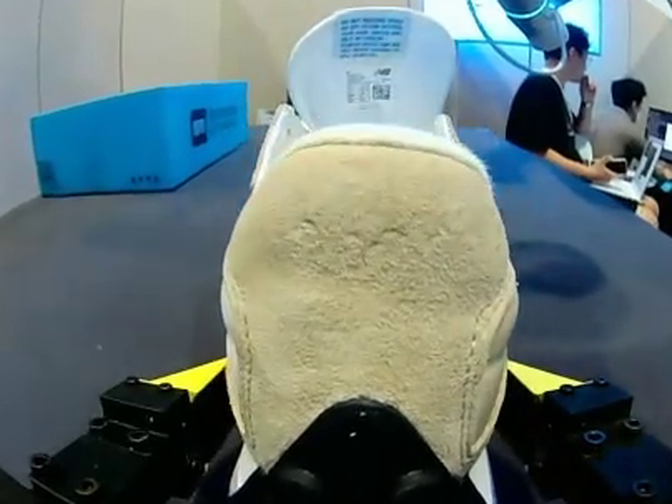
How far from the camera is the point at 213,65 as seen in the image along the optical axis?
2.44 m

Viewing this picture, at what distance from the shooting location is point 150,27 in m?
1.92

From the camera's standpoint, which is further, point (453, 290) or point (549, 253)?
point (549, 253)

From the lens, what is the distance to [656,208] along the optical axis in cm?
97.6

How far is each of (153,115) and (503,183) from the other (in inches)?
19.36

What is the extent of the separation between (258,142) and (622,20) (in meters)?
2.61

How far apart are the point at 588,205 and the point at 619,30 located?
7.843 feet

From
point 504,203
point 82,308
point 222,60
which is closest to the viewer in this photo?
point 82,308

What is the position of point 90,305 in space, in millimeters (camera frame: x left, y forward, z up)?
(179, 208, -41)

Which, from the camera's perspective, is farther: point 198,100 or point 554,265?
point 198,100

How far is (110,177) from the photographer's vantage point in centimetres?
43.0

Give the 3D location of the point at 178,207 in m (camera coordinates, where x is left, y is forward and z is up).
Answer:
(0.186, 0.384, 0.050)

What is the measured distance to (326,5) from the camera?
2.02 m

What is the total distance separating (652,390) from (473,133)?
0.90 meters

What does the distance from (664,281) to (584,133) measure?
1.59 m

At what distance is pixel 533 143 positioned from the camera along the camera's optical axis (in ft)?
3.82

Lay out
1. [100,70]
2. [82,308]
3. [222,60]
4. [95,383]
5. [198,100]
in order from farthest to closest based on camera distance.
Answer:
[222,60] > [100,70] > [198,100] > [82,308] > [95,383]

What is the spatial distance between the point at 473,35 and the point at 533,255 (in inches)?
73.20

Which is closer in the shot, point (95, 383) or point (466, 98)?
point (95, 383)

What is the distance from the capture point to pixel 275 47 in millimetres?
2259

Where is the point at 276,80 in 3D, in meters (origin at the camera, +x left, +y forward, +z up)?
(0.462, 2.370, 1.259)

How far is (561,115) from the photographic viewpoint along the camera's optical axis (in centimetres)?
111.5

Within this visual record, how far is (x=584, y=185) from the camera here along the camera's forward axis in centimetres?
46.7
